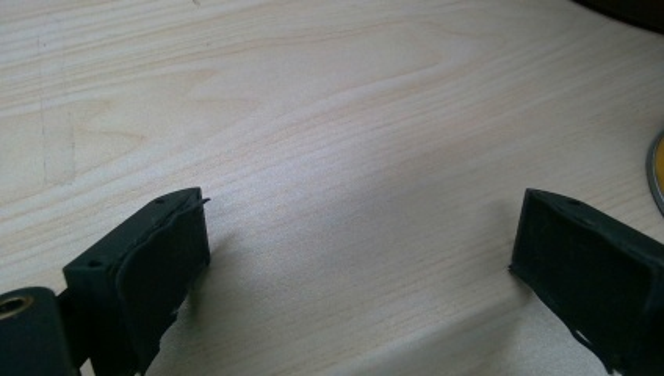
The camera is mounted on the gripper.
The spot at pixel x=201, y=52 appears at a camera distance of 13.6 centimetres.
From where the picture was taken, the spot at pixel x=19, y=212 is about 10.4 centimetres away.
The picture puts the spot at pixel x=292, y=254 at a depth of 9.9 centimetres.
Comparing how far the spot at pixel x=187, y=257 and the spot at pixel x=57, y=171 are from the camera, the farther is the spot at pixel x=57, y=171.
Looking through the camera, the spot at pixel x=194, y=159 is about 11.3 centimetres away.
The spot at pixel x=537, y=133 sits 11.8 centimetres from the camera.
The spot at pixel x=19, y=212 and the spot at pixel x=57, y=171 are 1.6 centimetres apart.
